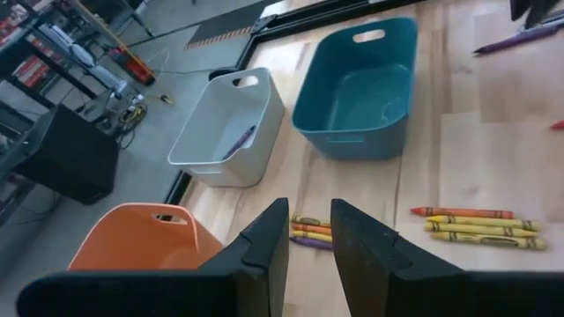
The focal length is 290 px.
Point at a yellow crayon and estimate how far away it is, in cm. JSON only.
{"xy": [527, 224], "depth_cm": 26.1}
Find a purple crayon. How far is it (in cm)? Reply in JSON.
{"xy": [310, 242], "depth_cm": 34.7}
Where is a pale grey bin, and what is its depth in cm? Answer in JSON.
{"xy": [233, 108], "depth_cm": 56.9}
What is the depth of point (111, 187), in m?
2.252
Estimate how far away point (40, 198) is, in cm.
270.2
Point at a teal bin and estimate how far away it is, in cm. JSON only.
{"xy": [353, 105], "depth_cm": 44.6}
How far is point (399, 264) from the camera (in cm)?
6.0
